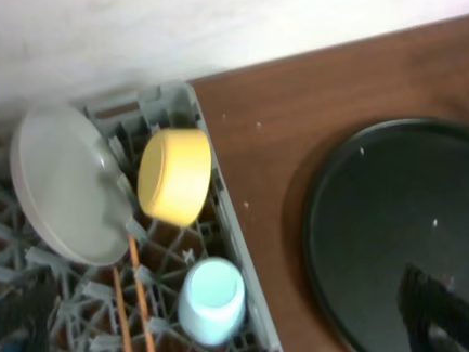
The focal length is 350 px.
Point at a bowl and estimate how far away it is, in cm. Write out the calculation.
Pixel: (172, 174)
Edge pixels: (165, 221), (183, 129)
Apparent span = √((183 − 165)² + (221 − 129)²) = 94 px
Physical span ≈ 10.3 cm
Depth = focal length × physical span ÷ apparent span = 350 × 10.3 ÷ 94 = 38.4 cm
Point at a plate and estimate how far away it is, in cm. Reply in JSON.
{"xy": [68, 183], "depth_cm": 38.5}
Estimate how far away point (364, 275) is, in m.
0.433
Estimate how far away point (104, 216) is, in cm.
42.5
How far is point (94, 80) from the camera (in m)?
0.526
